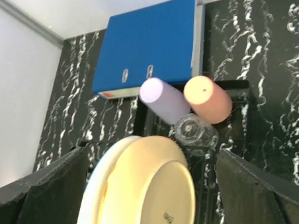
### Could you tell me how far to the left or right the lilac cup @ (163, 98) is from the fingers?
right 27 millimetres

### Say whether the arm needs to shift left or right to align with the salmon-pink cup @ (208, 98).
right

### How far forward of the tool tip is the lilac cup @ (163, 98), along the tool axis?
320 millimetres

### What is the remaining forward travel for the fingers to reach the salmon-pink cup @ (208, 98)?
277 millimetres

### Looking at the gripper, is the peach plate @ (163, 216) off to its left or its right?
right

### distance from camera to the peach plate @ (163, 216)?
308 millimetres

